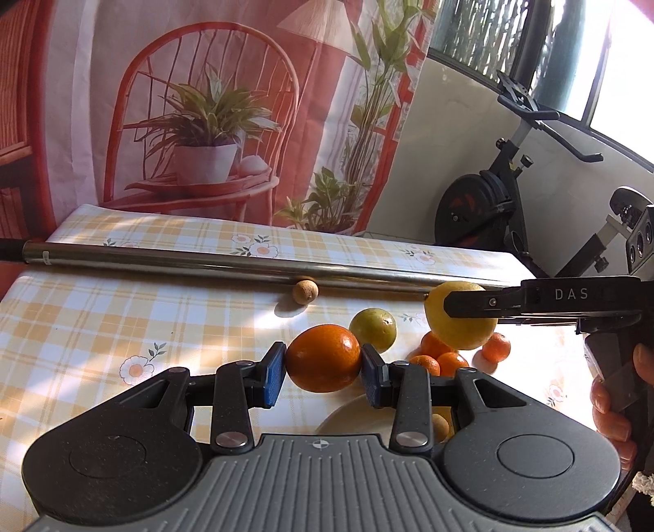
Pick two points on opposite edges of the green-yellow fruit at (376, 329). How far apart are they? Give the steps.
Physical size ~ 4.6 cm
Edges: (352, 318), (396, 338)
Size in pixels = sqrt((396 - 352)**2 + (338 - 318)**2) = 48 px
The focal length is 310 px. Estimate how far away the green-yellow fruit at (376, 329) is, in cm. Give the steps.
Distance = focal length * physical size / size in pixels = 310 * 4.6 / 48 = 29.7 cm
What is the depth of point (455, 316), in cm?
18.9
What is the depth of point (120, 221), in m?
0.378
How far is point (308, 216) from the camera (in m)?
0.900
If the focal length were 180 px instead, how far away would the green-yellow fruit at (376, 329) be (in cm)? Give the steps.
Distance = focal length * physical size / size in pixels = 180 * 4.6 / 48 = 17.2 cm
